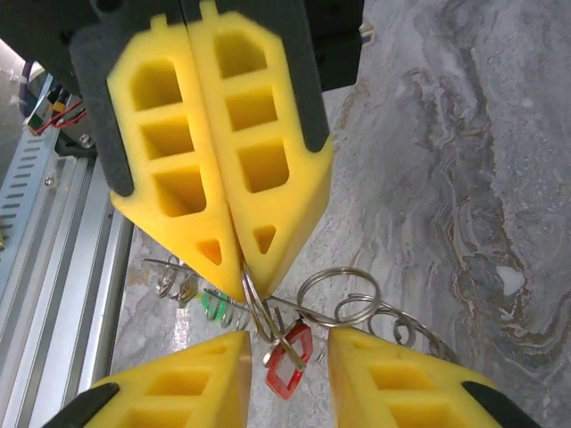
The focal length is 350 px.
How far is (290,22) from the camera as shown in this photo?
75 millimetres

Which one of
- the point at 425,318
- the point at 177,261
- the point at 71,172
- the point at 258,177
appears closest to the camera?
the point at 258,177

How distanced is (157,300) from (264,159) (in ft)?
0.731

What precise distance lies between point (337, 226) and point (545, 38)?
0.310m

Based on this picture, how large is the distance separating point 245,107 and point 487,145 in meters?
0.296

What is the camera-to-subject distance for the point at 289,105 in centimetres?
7.6

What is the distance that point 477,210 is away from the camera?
27.8 centimetres

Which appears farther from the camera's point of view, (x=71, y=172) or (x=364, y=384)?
(x=71, y=172)

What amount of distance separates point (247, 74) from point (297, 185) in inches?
1.04

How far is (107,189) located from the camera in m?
0.322

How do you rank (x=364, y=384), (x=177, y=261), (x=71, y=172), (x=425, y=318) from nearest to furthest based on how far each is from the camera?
(x=364, y=384) < (x=425, y=318) < (x=177, y=261) < (x=71, y=172)

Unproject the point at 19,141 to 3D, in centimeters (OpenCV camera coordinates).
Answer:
(-27.9, -7.6, 35.9)

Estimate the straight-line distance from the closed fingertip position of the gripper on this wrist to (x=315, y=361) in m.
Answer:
0.158

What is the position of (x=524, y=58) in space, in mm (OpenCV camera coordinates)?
(241, -159, 350)

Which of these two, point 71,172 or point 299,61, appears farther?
point 71,172

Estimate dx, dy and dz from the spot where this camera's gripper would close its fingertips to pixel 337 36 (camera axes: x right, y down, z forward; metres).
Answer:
(0.016, -0.095, 0.022)

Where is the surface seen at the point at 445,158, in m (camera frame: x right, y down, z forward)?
(0.139, -0.049, 0.303)

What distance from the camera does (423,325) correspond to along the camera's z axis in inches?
9.53

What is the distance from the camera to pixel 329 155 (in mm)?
77

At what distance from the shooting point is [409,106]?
334 mm

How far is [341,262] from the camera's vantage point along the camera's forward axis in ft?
0.879

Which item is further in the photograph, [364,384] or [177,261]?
[177,261]

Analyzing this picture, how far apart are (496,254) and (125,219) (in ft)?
0.998

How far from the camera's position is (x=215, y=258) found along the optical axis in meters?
0.081

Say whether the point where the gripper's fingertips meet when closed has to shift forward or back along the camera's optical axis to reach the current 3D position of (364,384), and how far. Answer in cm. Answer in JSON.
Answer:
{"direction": "back", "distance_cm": 3.0}

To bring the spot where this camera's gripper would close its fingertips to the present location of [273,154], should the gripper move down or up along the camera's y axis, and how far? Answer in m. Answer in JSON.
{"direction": "up", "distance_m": 0.049}
